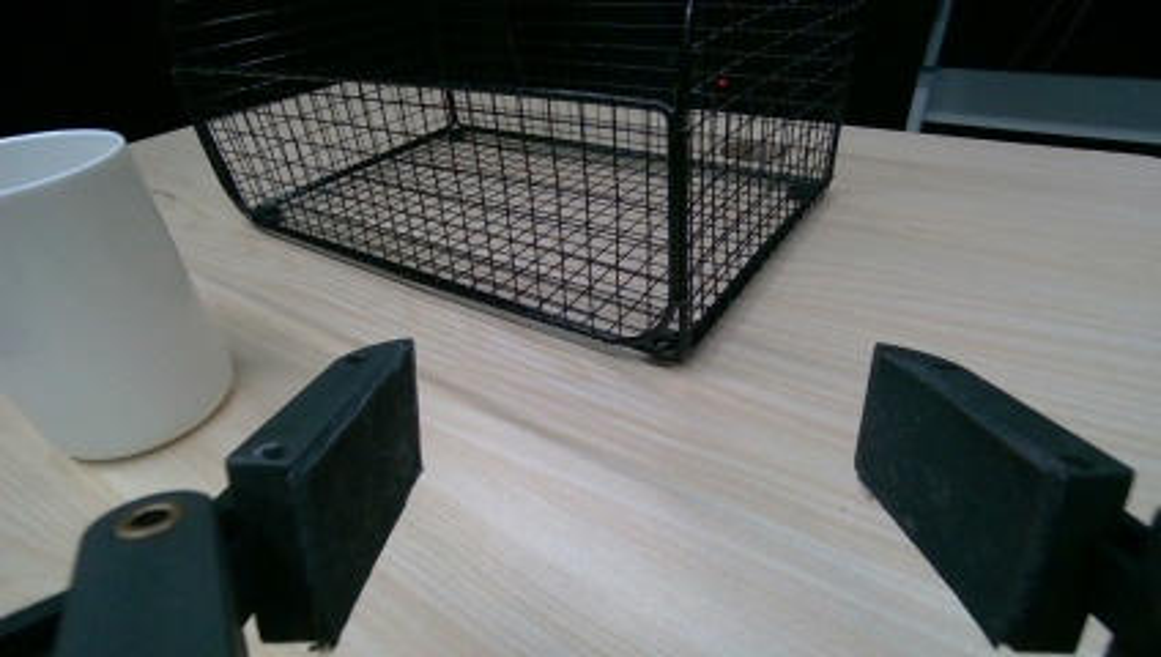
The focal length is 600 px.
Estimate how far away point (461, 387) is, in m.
0.241
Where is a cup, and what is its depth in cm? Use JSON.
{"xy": [94, 294], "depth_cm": 18.7}
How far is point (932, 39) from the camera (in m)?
1.666
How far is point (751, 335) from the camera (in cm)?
25.6
